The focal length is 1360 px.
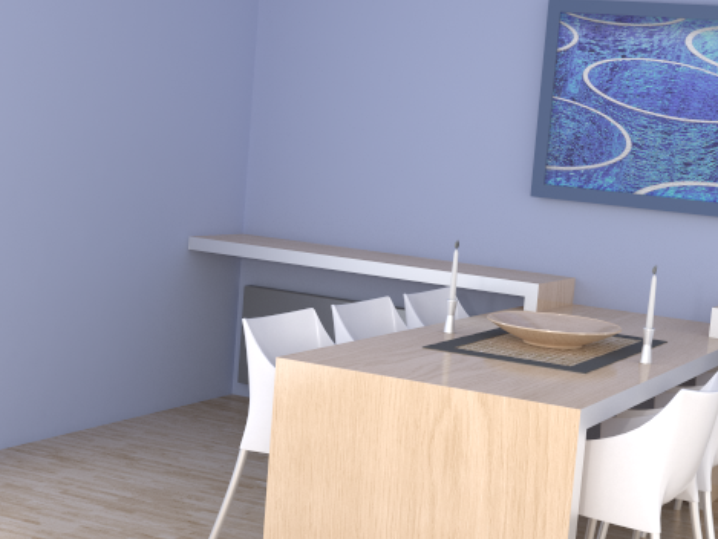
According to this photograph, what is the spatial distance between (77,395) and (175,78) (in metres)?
1.53

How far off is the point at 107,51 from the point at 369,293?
5.61 feet

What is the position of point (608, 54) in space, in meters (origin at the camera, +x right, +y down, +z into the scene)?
(1.11, -0.96, 6.00)

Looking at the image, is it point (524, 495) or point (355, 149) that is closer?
point (524, 495)

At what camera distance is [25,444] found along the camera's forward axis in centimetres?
582

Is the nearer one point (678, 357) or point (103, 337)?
point (678, 357)

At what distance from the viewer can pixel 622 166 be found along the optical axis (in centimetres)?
599

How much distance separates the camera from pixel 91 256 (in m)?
6.07

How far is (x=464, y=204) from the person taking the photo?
254 inches

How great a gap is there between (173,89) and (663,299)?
2458mm

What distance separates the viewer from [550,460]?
3805mm

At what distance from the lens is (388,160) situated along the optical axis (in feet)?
21.8

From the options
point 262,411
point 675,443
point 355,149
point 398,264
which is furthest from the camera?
point 355,149

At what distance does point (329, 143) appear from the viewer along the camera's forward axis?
6794 mm

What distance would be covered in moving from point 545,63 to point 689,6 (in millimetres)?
703

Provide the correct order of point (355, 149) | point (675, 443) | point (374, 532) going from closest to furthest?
1. point (675, 443)
2. point (374, 532)
3. point (355, 149)

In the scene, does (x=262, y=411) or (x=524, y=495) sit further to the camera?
(x=262, y=411)

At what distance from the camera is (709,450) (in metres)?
4.35

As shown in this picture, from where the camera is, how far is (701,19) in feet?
19.0

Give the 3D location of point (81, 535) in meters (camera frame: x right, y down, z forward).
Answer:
(-0.93, 0.90, 4.66)

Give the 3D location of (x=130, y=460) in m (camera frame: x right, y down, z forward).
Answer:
(-0.93, 0.79, 5.69)

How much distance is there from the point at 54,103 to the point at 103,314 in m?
0.99

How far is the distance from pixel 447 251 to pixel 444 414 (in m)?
2.61
